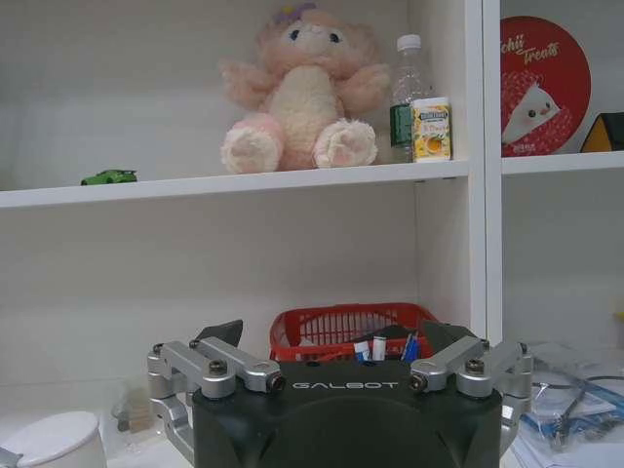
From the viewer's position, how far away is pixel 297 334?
68.3 cm

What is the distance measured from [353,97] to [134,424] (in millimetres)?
560

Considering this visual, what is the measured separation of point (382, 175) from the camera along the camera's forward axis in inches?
17.00

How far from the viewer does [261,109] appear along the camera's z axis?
0.554 meters

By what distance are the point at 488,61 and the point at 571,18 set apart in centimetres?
36.7

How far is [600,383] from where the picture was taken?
1.768 ft

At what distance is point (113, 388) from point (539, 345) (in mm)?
769

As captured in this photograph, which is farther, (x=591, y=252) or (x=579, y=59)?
(x=591, y=252)

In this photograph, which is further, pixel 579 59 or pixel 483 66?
pixel 579 59

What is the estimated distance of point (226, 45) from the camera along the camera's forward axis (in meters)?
0.642

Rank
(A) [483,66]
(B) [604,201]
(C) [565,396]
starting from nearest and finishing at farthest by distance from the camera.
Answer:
(A) [483,66] < (C) [565,396] < (B) [604,201]

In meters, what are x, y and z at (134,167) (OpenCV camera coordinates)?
(-0.313, -0.126, 0.667)

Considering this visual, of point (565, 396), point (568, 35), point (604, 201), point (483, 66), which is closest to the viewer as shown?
point (483, 66)

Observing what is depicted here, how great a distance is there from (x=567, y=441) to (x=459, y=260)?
0.775ft

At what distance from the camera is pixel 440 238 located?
54.8cm

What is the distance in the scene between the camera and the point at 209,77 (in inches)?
25.53

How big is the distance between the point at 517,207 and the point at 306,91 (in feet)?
1.390

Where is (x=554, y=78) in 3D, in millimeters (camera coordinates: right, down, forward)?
(367, -244, 576)

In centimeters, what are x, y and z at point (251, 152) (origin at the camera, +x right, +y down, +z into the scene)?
(-7.3, -10.2, 45.2)

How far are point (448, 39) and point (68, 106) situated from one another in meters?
0.619

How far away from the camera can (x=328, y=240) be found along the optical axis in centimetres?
68.1

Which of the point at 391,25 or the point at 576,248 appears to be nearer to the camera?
the point at 391,25

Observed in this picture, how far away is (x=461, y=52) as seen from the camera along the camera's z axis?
1.400 feet
